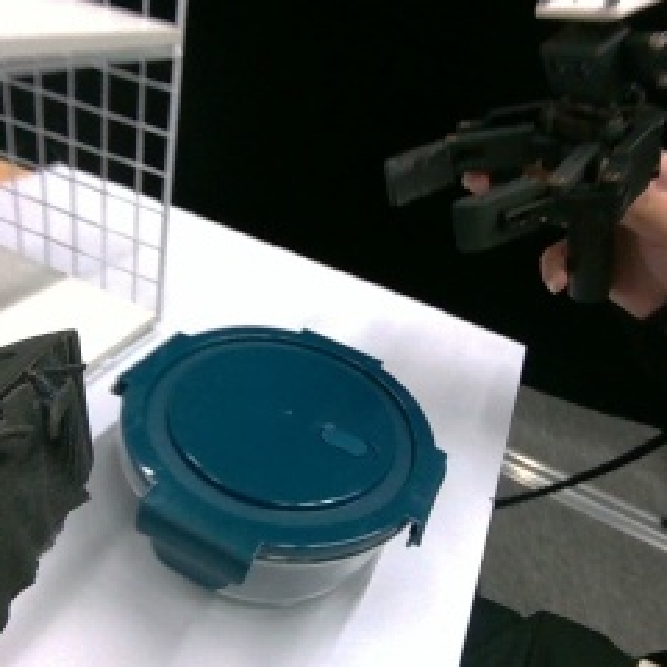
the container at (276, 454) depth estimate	26.1 centimeters
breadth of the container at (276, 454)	13.9 centimeters
